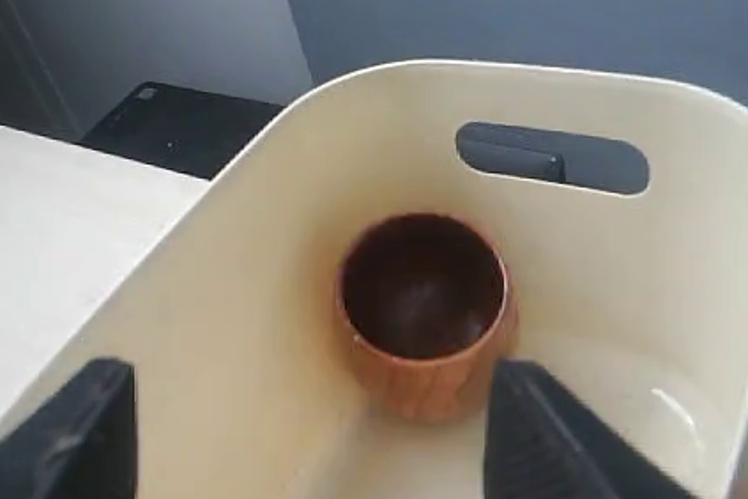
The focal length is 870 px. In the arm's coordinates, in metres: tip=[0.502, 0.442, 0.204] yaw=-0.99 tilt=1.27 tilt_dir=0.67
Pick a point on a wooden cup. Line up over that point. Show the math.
Wooden cup: at (427, 314)
Going straight down, the gripper lands: below the image
Error right in the image ≈ 0.001 m
Error up in the image ≈ 0.192 m
Image right, in the arm's axes = (cos(yaw), sin(yaw)) = (cos(-0.99), sin(-0.99)) = (0.549, -0.836)
Image up, in the arm's axes = (-sin(yaw), cos(yaw)) = (0.836, 0.549)
Move = error right × image right + error up × image up = 0.001 × (0.549, -0.836) + 0.192 × (0.836, 0.549) = (0.161, 0.105) m
Target = tip + move = (0.502, 0.442) + (0.161, 0.105) = (0.663, 0.547) m
Distance to move = √(0.161² + 0.105²) = 0.192 m
Lined up to begin with (within 0.02 m)? 0.192 ≥ 0.02, so no
